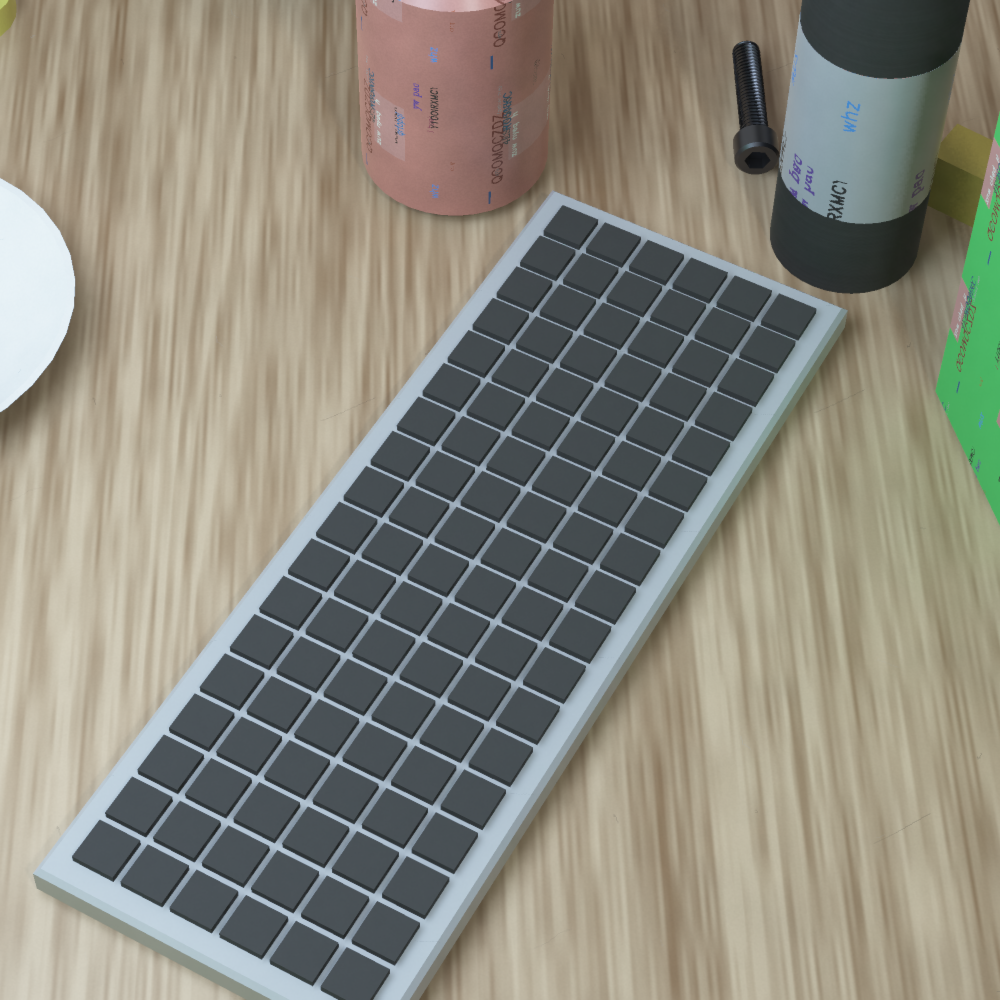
### Am I right that the keyboard at column 446, row 619 is closer to the camera than the bolt at column 752, row 114, or not?
Options: No | Yes
Yes

### Can you tell how far the block at column 960, row 174 is from the camera?
Options: 40.3 in | 11.0 in | 5.8 in | 21.1 in
40.3 in

### Camera-to-point at column 628, row 457 range?
Options: 219.4 in | 121.3 in | 67.1 in | 37.1 in
37.1 in

